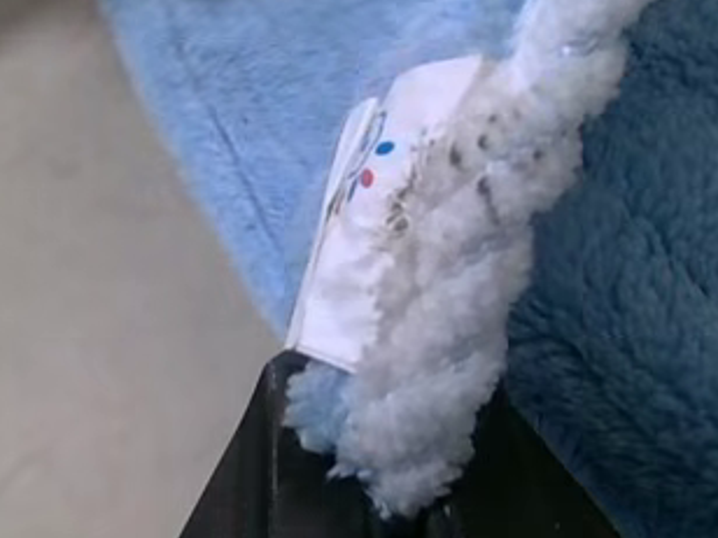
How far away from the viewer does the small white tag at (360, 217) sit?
8.6 cm

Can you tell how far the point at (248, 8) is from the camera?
24.1 cm

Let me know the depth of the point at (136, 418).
19.2 cm

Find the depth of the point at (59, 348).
20.8 cm

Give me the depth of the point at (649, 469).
9.2 cm

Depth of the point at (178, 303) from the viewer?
20.7 cm

